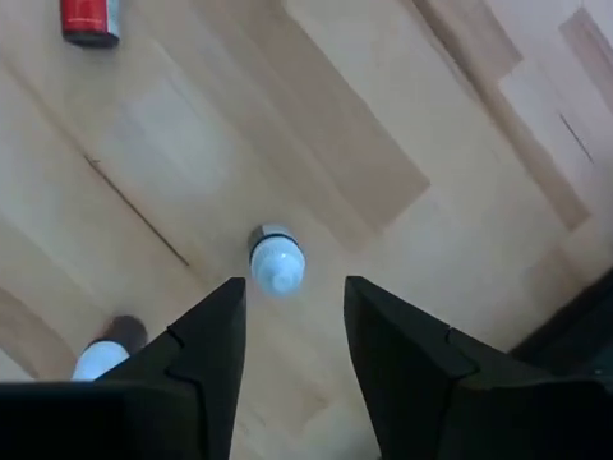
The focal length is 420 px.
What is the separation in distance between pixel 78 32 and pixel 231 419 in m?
0.13

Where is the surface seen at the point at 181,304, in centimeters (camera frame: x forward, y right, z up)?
(17.0, -5.2, -3.1)

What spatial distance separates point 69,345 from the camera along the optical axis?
6.56 inches

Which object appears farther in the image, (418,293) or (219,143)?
(418,293)

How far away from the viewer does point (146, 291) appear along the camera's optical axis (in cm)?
16.7

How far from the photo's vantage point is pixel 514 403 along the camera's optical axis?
0.05 m

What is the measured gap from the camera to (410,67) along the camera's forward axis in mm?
165

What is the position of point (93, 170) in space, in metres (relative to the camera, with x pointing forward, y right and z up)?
(0.155, -0.083, 0.023)

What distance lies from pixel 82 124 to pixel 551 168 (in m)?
0.19

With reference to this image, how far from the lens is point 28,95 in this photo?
5.79 inches

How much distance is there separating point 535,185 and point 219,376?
0.16 metres

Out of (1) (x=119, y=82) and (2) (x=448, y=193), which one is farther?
(2) (x=448, y=193)

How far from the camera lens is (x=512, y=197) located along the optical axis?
180 mm

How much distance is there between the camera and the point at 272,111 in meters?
0.16

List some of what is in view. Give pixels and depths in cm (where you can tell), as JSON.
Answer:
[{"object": "white-capped bottle", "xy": [276, 260], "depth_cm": 13.2}, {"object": "red bottle", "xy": [88, 19]}]

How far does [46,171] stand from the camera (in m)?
0.15
